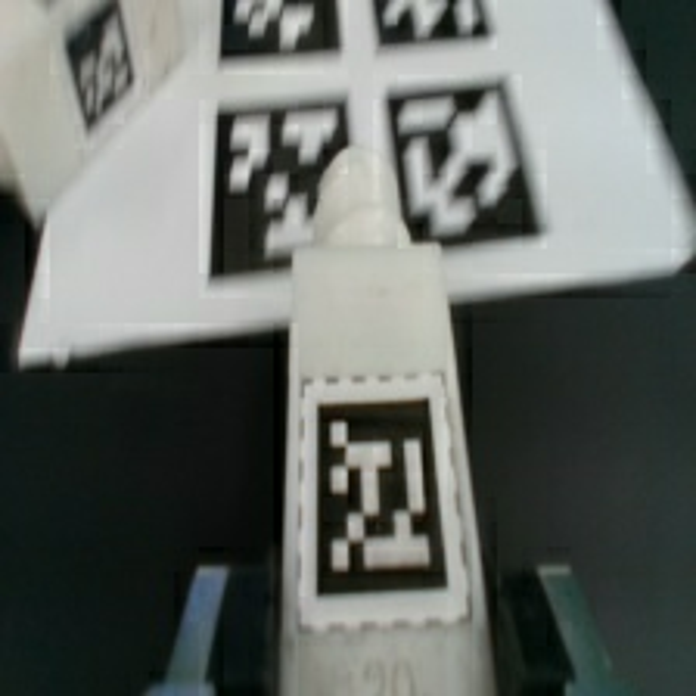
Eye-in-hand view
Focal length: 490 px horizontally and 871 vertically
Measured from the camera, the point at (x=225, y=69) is 0.186 m away.
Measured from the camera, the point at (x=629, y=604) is 0.118 m away.
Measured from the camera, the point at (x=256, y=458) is 0.129 m away.
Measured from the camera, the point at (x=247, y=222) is 0.158 m away.
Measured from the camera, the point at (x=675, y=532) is 0.125 m away.
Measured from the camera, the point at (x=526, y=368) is 0.142 m away.
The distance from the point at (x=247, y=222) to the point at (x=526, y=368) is 0.090 m.
